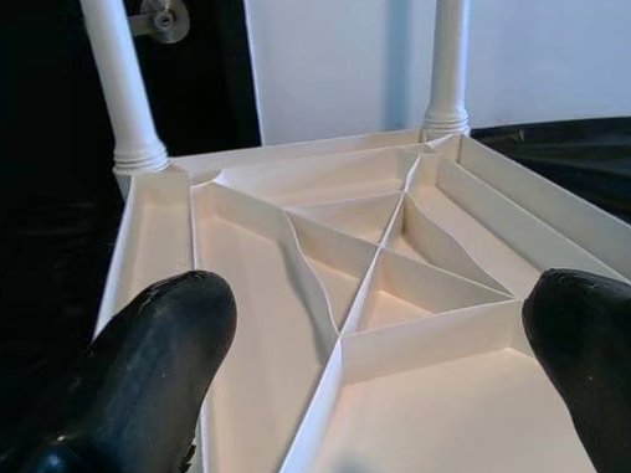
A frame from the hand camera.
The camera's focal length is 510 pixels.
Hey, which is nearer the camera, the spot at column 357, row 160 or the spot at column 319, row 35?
spot at column 357, row 160
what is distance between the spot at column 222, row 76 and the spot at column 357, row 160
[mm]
240
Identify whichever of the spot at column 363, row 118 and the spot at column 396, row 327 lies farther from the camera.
spot at column 363, row 118
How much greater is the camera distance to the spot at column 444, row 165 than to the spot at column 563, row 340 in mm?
405
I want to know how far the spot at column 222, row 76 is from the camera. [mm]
642
